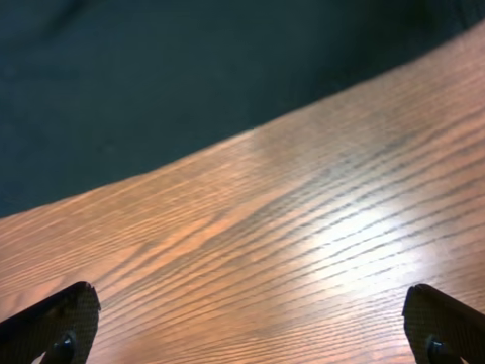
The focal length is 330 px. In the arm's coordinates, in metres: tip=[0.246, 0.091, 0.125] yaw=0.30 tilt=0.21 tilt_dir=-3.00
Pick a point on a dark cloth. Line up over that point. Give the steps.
Dark cloth: pixel (86, 89)
Spot straight below the gripper: (293, 156)
Error right in the image ≈ -0.148 m
Error up in the image ≈ 0.039 m
Image right, in the arm's axes = (cos(yaw), sin(yaw)) = (cos(0.30), sin(0.30)) = (0.955, 0.296)
Image up, in the arm's axes = (-sin(yaw), cos(yaw)) = (-0.296, 0.955)
Move = error right × image right + error up × image up = -0.148 × (0.955, 0.296) + 0.039 × (-0.296, 0.955) = (-0.153, -0.007) m
New position = tip + move = (0.246, 0.091) + (-0.153, -0.007) = (0.093, 0.084) m
Distance to move = √((-0.153)² + (-0.007)²) = 0.153 m
Lined up already (within 0.02 m)? 0.153 ≥ 0.02, so no
